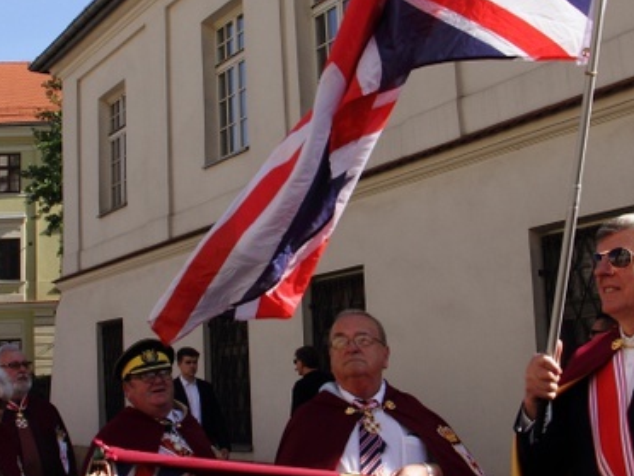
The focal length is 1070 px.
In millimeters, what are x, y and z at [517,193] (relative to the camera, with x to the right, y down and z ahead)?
(1755, -389, 9441)

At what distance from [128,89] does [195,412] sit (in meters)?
8.92

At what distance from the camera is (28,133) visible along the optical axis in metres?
42.3

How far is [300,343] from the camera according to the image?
12484 mm

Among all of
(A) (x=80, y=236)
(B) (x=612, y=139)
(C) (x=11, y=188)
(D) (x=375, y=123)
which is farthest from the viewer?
(C) (x=11, y=188)

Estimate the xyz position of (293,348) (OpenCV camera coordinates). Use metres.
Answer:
(-0.27, 1.30, 12.59)

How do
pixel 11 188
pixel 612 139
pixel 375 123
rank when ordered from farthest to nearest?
pixel 11 188 > pixel 612 139 > pixel 375 123

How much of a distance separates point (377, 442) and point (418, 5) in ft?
5.51

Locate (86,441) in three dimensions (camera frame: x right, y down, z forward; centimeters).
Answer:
(-398, 349, 1850)

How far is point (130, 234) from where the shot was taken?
671 inches

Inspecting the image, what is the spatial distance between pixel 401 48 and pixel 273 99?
9330 millimetres

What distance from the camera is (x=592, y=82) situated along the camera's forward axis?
3.40 m

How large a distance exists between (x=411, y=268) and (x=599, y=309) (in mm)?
2541

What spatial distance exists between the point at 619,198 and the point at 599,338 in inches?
203

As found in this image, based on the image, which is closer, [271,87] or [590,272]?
[590,272]

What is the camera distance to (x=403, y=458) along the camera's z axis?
4192mm

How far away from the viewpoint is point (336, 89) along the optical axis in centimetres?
412

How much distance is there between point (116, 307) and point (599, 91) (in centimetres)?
1073

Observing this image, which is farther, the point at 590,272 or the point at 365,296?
the point at 365,296

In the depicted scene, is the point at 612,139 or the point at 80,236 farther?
the point at 80,236

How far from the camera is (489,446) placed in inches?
377

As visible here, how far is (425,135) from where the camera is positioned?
35.1 feet

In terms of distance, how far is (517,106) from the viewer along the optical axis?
9.52 meters
